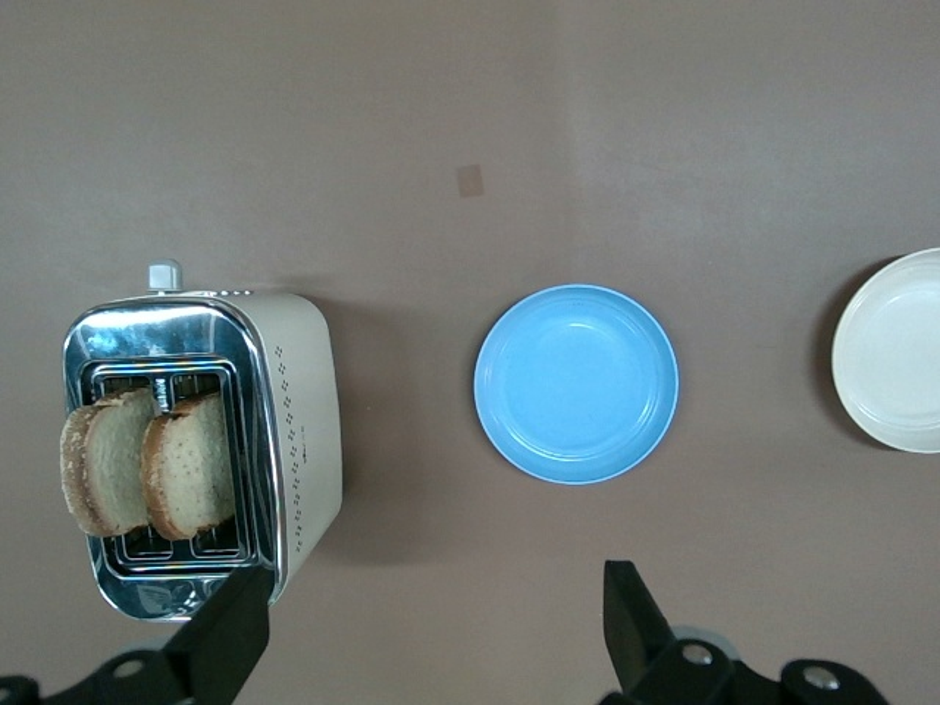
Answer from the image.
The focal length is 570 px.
Are my fingertips within 200mm of the blue plate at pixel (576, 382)? Answer in JSON.
=> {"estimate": false}
